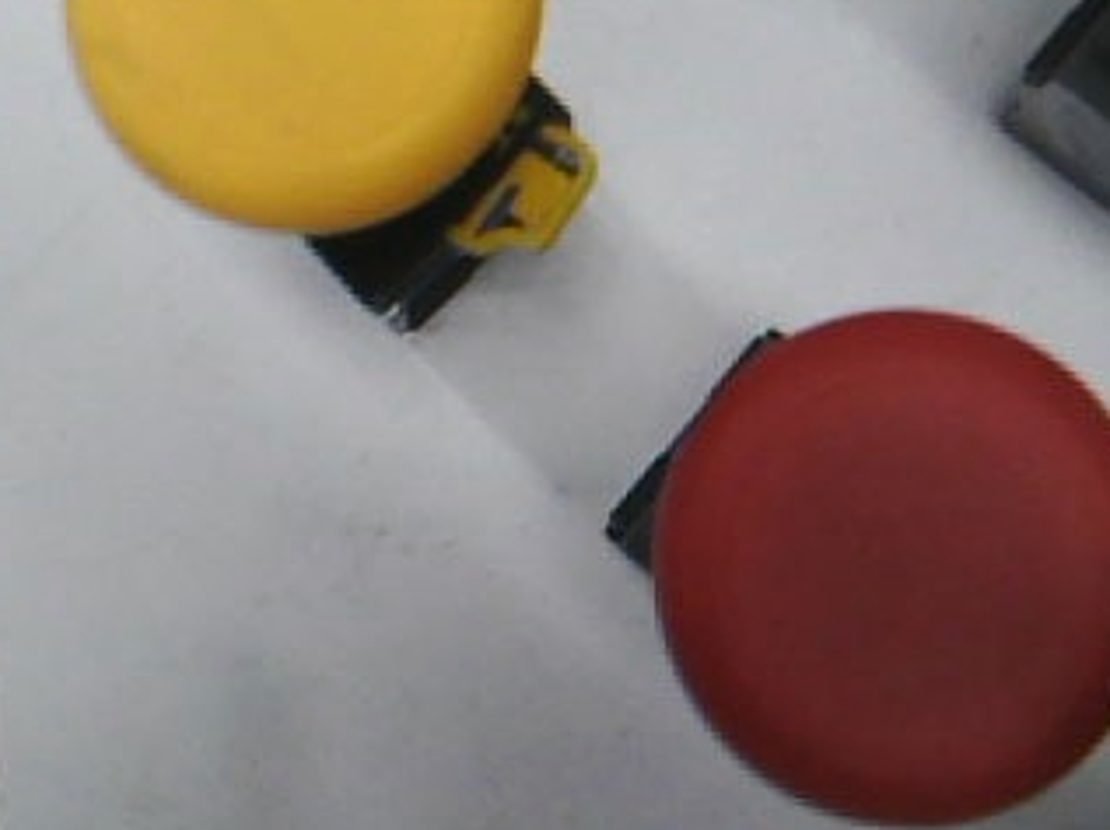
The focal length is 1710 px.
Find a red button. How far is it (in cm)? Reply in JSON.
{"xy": [908, 551], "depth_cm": 12.9}
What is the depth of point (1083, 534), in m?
0.13
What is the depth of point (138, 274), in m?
0.21
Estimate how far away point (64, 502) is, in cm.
20.6
